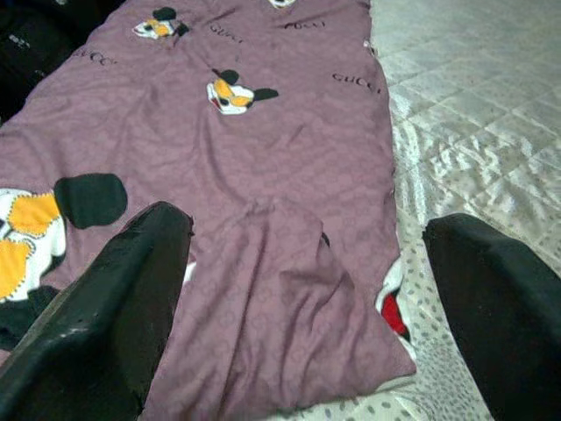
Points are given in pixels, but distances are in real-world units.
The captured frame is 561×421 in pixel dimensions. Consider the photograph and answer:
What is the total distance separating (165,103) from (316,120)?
261 mm

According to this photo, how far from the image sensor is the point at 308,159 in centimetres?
54.4

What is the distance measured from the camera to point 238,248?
0.361m

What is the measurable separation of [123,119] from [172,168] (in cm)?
14.8

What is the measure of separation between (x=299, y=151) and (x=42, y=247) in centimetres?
36.2

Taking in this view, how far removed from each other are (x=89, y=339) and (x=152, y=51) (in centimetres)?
80.7

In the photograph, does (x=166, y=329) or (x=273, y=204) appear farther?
(x=273, y=204)

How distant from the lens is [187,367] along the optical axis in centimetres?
29.8

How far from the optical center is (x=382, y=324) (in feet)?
1.246

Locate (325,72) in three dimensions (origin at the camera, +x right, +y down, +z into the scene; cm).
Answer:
(9.0, -26.6, 70.9)

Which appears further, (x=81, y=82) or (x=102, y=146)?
(x=81, y=82)

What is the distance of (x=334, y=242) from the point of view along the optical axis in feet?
1.446

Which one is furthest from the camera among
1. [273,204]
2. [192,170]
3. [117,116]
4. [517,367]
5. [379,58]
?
[379,58]

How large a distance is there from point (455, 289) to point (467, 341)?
1.2 cm

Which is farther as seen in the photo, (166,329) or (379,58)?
(379,58)

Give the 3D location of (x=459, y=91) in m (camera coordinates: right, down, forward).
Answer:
(0.373, -0.239, 0.744)

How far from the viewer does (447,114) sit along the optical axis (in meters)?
0.687

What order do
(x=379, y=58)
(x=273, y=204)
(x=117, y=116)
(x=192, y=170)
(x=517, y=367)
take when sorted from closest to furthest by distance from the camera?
1. (x=517, y=367)
2. (x=273, y=204)
3. (x=192, y=170)
4. (x=117, y=116)
5. (x=379, y=58)

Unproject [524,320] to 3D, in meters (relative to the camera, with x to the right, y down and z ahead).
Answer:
(0.043, 0.020, 0.063)

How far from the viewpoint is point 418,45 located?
2.876 feet

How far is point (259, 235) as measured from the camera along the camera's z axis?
0.379 meters

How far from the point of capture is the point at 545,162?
607mm

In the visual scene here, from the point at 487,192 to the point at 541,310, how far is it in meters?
0.566
